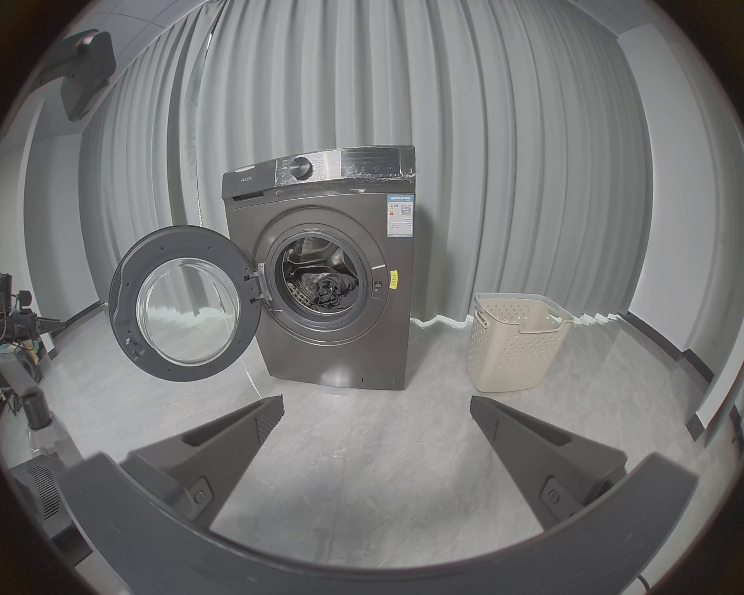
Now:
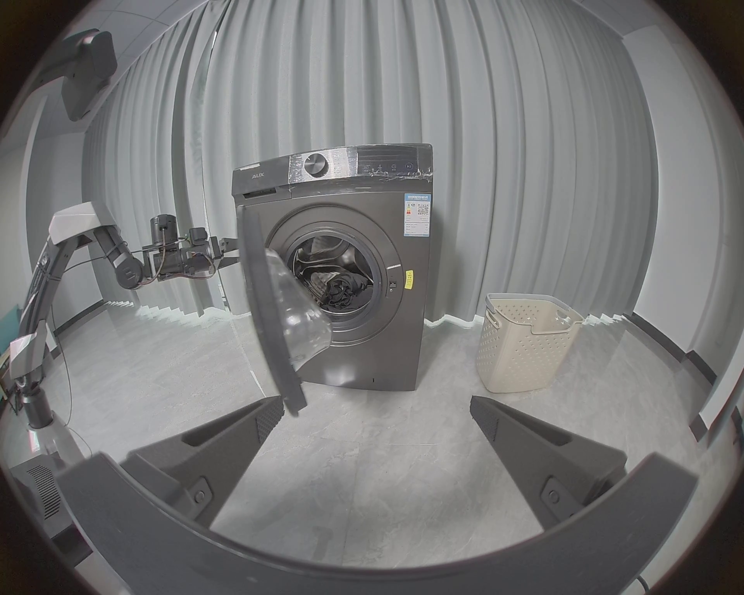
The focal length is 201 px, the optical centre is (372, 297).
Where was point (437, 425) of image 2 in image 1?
[425, 425]
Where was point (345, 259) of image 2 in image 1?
[335, 260]
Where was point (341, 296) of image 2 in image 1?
[329, 297]
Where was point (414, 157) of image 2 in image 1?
[396, 158]
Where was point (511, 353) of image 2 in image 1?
[500, 352]
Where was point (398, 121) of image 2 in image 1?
[388, 122]
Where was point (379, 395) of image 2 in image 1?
[368, 394]
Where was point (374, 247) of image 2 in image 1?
[359, 248]
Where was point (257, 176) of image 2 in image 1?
[246, 179]
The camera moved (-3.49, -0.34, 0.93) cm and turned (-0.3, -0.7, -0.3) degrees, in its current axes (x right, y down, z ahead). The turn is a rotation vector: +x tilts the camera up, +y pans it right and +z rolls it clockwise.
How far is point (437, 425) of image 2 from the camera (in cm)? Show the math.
Match in image 1: (425, 425)
Lens distortion: too large to triangulate
Depth by eye ≈ 61.1 cm
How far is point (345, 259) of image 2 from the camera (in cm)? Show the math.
Match in image 1: (335, 260)
Lens distortion: small
Corrected for the turn = (335, 260) rotated by (0.3, 0.7, 0.3) degrees = (338, 259)
Disparity in x = 338 − 345 = -7 px, too small to triangulate
Depth by eye ≈ 82.8 cm
